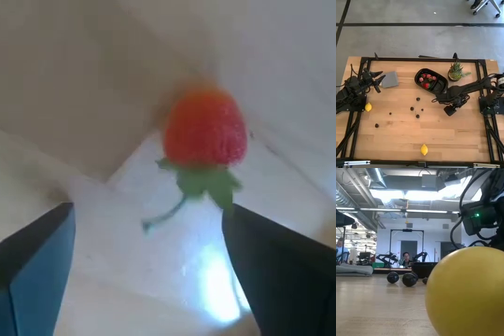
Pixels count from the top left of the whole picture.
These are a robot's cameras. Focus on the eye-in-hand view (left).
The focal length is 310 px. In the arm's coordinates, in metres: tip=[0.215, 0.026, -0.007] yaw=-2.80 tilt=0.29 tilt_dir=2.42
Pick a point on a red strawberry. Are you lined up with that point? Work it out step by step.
Red strawberry: pixel (204, 131)
Spot straight below the gripper: (151, 199)
Error right in the image ≈ 0.012 m
Error up in the image ≈ 0.035 m
Image right, in the arm's axes = (cos(yaw), sin(yaw)) = (cos(-2.80), sin(-2.80)) = (-0.942, -0.335)
Image up, in the arm's axes = (-sin(yaw), cos(yaw)) = (0.335, -0.942)
Move = error right · image right + error up · image up = 0.012 · (-0.942, -0.335) + 0.035 · (0.335, -0.942) = (0.000, -0.037) m
Target = tip + move = (0.215, 0.026) + (0.000, -0.037) = (0.215, -0.011) m
Length of the move = √(0.000² + (-0.037)²) = 0.037 m
Lined up (within 0.02 m)? 0.037 ≥ 0.02, so no
